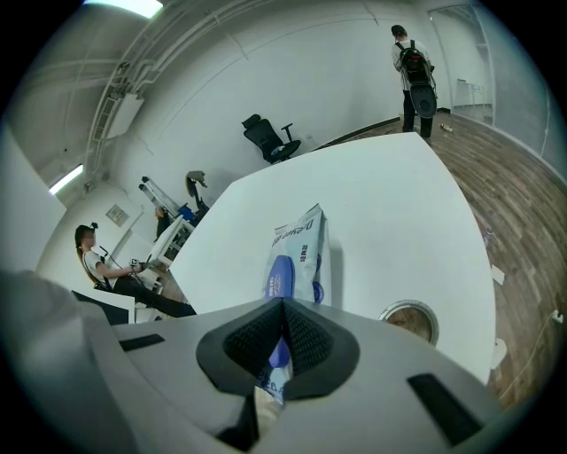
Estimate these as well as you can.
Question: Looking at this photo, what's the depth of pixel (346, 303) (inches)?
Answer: 5.5 inches.

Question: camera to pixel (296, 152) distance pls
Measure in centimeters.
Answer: 228.7 centimeters.

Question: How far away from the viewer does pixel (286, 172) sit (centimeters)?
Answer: 45.2 centimeters.

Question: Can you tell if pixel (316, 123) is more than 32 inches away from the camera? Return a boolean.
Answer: True

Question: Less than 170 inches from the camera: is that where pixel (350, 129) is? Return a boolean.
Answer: True

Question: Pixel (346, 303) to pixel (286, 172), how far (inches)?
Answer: 17.1 inches.

